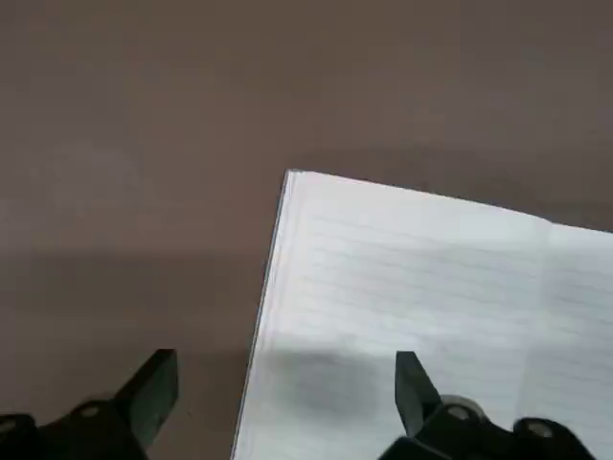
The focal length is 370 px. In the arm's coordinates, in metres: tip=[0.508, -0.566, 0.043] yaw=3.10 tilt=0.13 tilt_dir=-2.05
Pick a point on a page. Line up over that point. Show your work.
Page: at (421, 287)
Going straight down, the gripper lands at: (289, 328)
Offset right in the picture ≈ 0.070 m
Offset up in the picture ≈ 0.022 m
Picture right, in the arm's axes = (cos(yaw), sin(yaw)) = (cos(3.10), sin(3.10)) = (-0.999, 0.042)
Picture up, in the arm's axes = (-sin(yaw), cos(yaw)) = (-0.042, -0.999)
Move = offset right × picture right + offset up × picture up = 0.070 × (-0.999, 0.042) + 0.022 × (-0.042, -0.999) = (-0.071, -0.019) m
New position = tip + move = (0.508, -0.566) + (-0.071, -0.019) = (0.437, -0.585) m
Length of the move = √((-0.071)² + (-0.019)²) = 0.073 m
Already lined up (within 0.02 m)? 0.073 ≥ 0.02, so no
